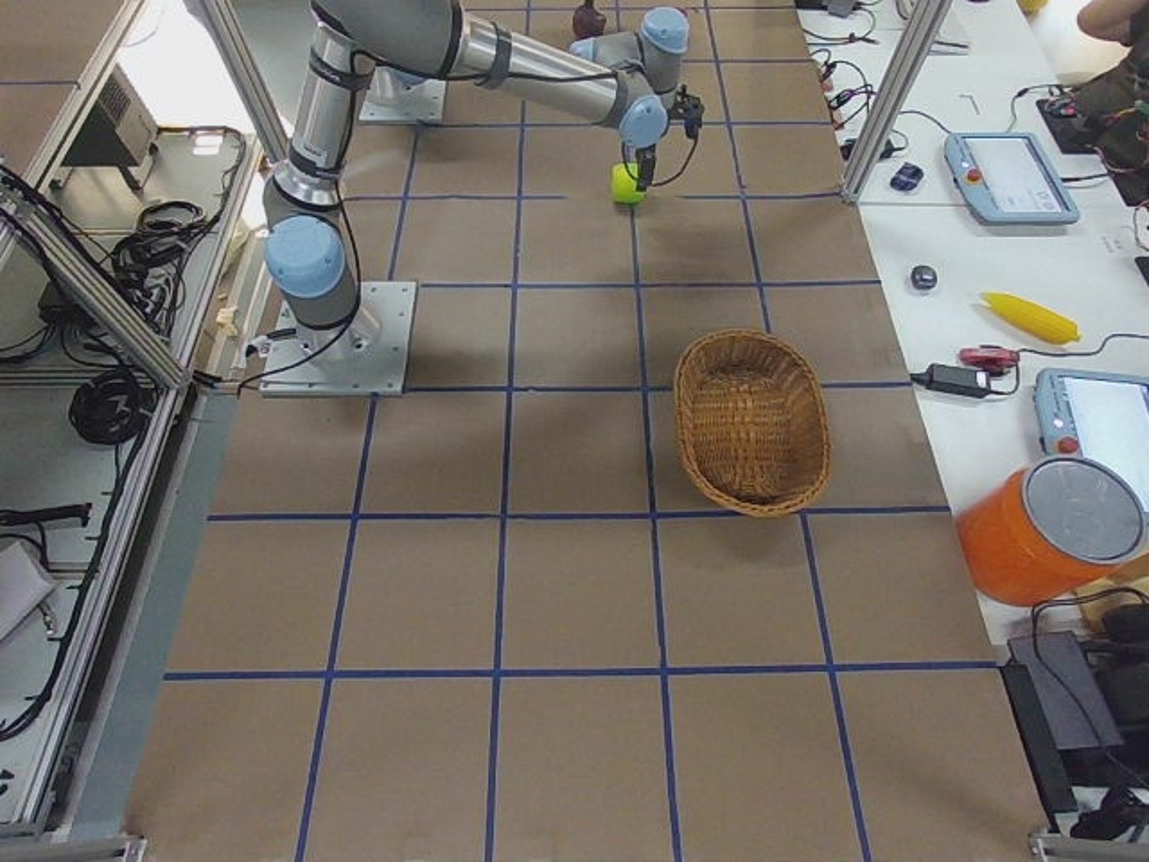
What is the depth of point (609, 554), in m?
1.032
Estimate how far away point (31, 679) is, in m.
1.562
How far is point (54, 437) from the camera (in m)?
1.876
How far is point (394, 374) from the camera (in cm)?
118.3
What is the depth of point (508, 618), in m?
0.982
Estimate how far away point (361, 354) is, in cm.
119.5
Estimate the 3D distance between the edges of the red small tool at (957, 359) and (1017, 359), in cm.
10.4
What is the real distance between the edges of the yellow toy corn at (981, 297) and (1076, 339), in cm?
18.9
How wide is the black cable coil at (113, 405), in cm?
22.2
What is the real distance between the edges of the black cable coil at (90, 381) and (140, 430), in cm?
23.3
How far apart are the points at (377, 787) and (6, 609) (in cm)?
129.7
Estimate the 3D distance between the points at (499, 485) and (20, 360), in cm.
180.5
